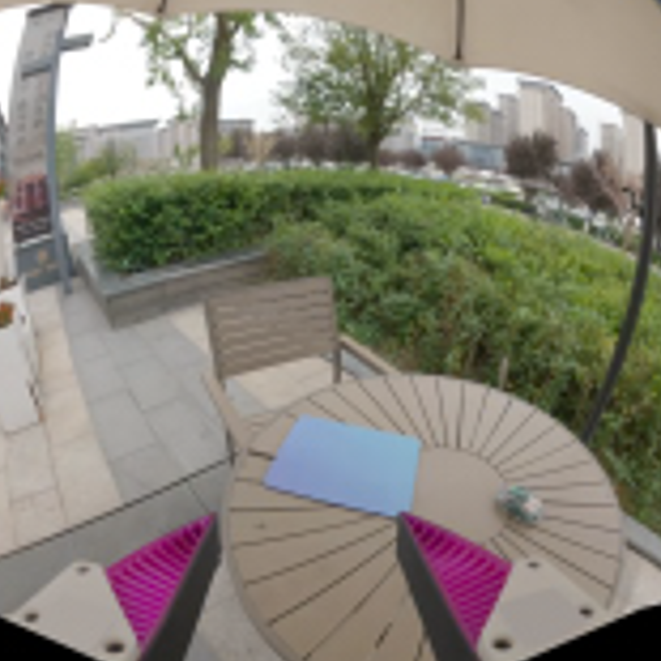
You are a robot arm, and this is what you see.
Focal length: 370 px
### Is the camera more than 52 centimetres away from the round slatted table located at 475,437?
Yes

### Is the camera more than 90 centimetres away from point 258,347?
Yes

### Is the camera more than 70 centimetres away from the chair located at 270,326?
Yes

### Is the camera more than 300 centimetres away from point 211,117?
Yes

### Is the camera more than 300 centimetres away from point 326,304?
No

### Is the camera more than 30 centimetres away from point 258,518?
Yes

